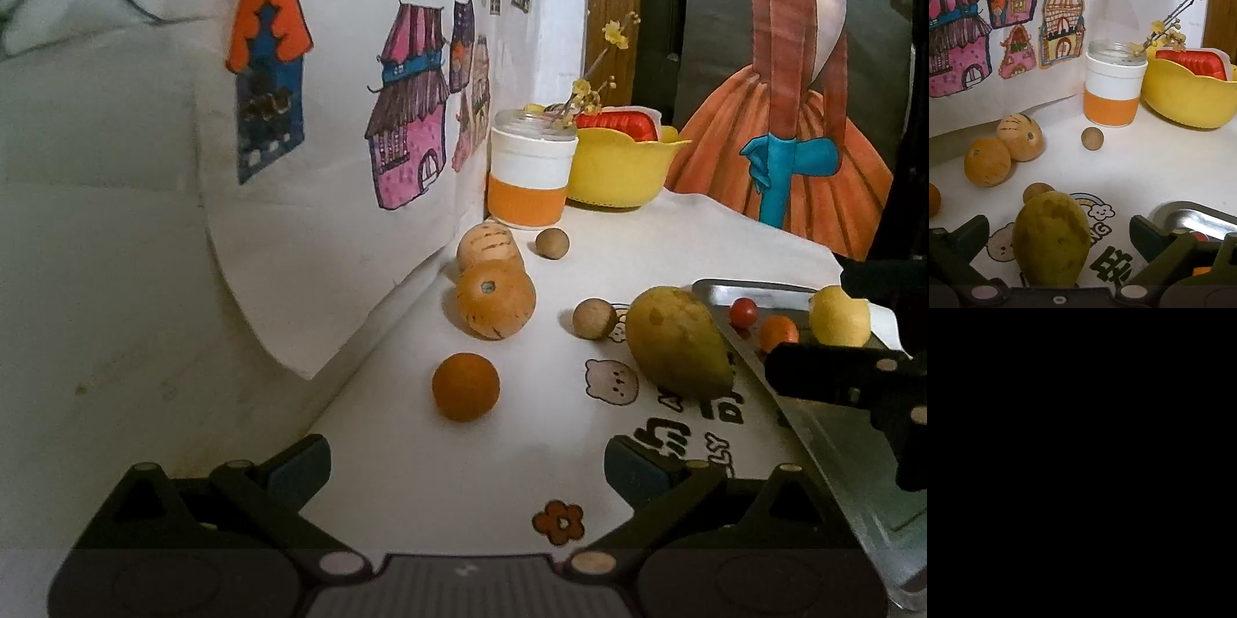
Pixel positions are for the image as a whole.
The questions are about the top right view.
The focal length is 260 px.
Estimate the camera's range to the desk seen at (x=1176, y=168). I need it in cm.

approx. 27.8 centimeters

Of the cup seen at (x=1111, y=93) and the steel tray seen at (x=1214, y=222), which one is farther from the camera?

the cup

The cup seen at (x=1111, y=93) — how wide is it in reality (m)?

approx. 0.076 meters

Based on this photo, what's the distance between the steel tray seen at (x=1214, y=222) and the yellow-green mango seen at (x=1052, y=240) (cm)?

approx. 15.4 centimeters

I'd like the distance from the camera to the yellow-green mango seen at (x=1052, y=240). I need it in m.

approx. 0.142 meters

